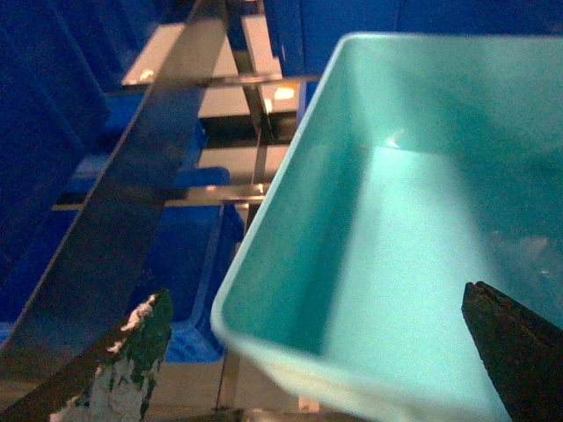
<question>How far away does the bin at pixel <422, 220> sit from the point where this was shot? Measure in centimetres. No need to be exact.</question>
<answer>30</answer>
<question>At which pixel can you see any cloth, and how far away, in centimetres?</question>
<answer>not in the image</answer>
